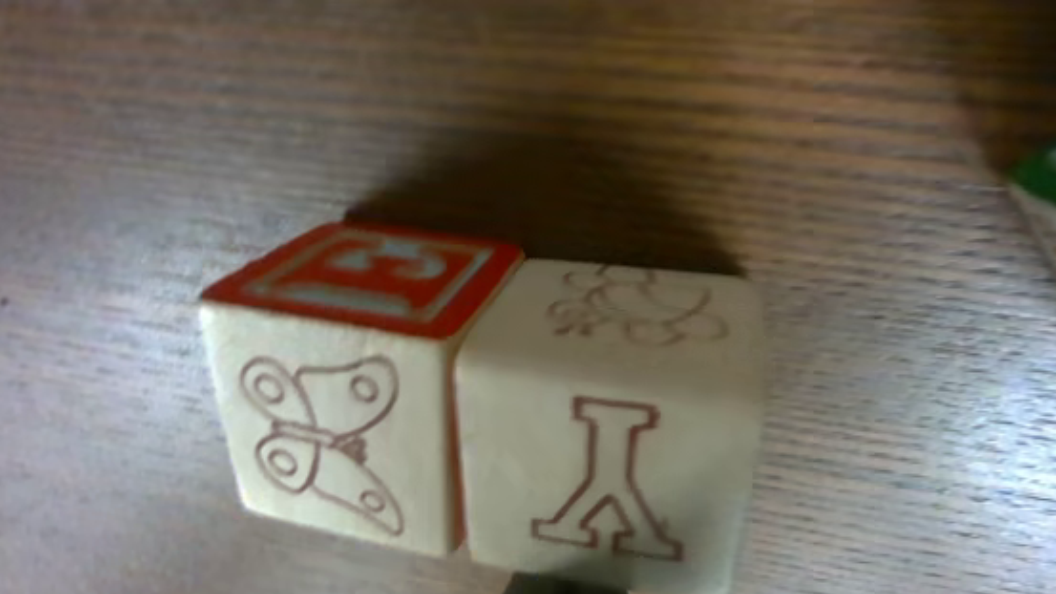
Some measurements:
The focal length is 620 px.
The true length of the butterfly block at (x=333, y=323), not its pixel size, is 39 millimeters.
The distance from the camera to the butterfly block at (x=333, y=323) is 63 millimeters.
